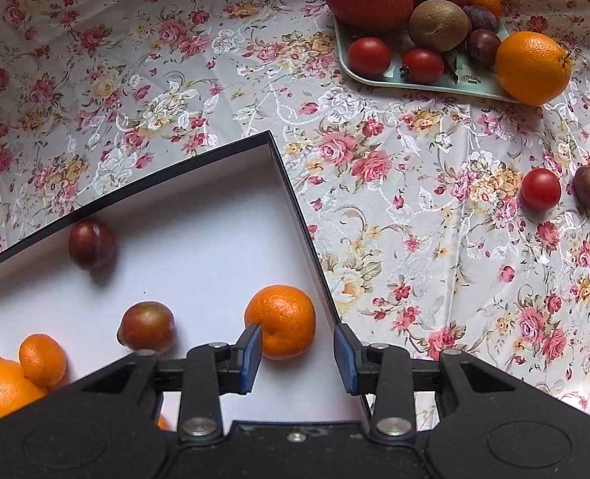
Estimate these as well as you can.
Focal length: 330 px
Measured from the camera, the surface at 313,35 is 25.4 cm away.
Measured in 3D, the distance from the surface at 436,379 to the surface at 401,191 is 16.0 cm.
The depth of the surface at 434,143 is 22.8 cm.
The z-distance from the camera to the surface at 579,185 is 20.4 cm.
Of the surface at 436,379 and the surface at 486,166, the lower depth value goes to the surface at 436,379.
The scene depth at the surface at 236,99 is 24.3 cm.
